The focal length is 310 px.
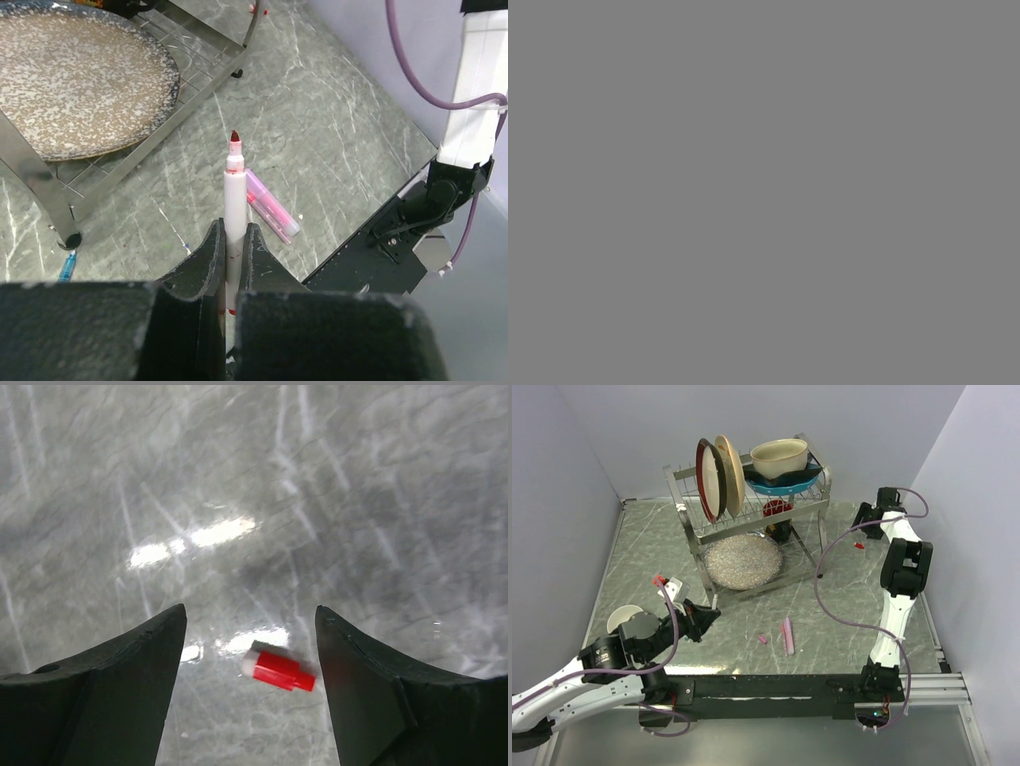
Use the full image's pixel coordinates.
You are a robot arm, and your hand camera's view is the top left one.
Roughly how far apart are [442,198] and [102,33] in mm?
547

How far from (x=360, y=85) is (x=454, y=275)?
429 millimetres

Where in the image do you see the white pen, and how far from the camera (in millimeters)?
[235, 186], 118 millimeters

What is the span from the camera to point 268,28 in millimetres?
658

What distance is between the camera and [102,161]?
374 millimetres

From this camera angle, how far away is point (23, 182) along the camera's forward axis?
21.3 centimetres

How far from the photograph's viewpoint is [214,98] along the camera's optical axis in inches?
20.31

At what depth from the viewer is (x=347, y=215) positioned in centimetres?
51.2

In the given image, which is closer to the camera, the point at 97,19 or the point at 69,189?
the point at 69,189

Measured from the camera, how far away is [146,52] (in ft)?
1.45

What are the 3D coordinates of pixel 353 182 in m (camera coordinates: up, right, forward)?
(0.018, 0.179, 0.552)

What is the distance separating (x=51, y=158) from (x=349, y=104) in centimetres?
54.9

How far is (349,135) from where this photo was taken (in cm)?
60.4

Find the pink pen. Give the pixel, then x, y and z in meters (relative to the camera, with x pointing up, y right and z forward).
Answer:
(270, 208), at (-0.023, 0.025, 0.445)

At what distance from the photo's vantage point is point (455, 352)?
0.47 metres

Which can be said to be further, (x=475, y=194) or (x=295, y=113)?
(x=295, y=113)

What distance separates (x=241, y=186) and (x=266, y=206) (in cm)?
32.9

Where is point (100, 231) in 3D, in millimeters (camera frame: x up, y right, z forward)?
(-45, -179, 363)

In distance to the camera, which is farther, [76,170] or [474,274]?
[474,274]
